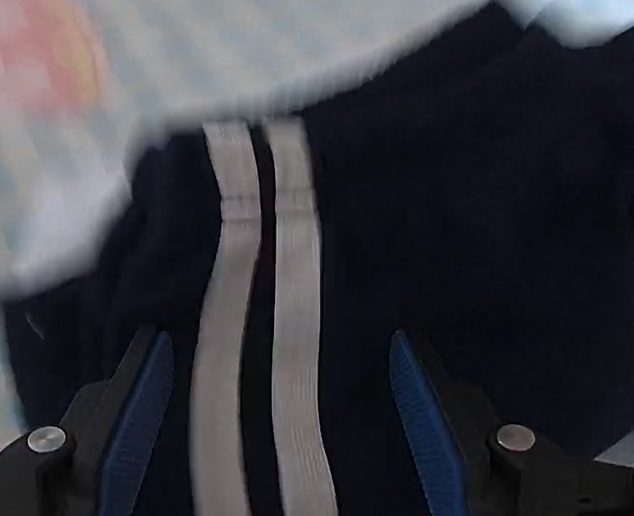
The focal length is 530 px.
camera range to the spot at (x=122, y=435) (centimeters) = 8.2
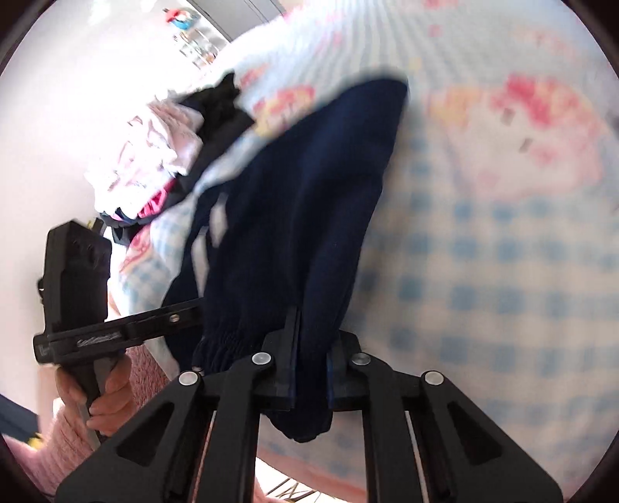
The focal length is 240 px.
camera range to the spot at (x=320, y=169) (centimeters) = 13.1
